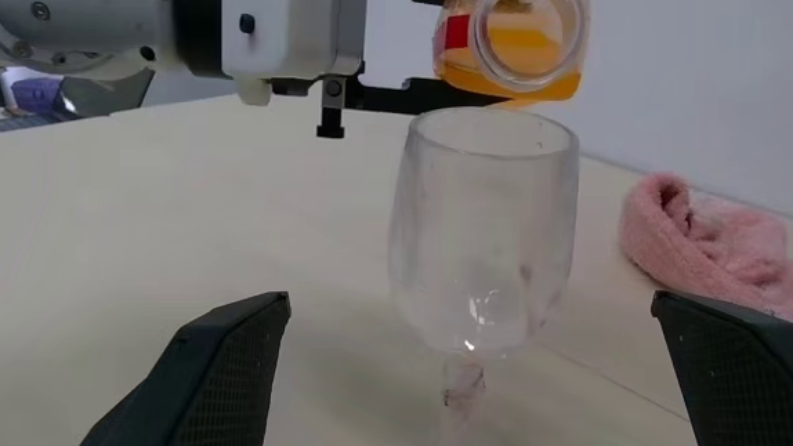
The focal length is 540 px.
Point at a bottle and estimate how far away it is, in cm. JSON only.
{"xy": [514, 39], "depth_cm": 18.5}
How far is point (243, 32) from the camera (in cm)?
16.8
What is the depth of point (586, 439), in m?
0.290
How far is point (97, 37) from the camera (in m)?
0.192
